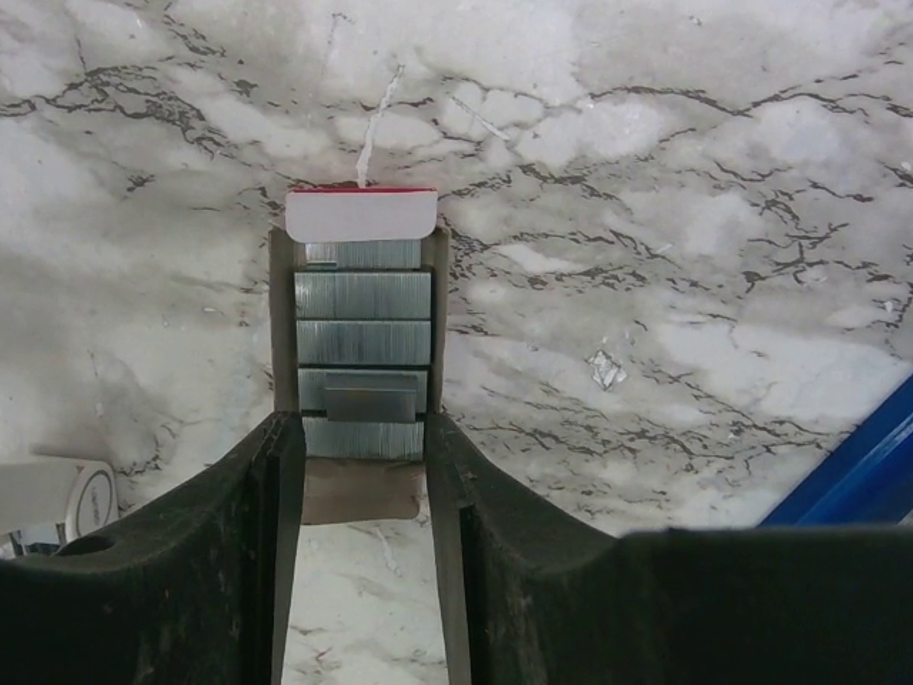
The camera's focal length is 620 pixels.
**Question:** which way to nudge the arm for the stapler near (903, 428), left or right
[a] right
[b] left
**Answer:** a

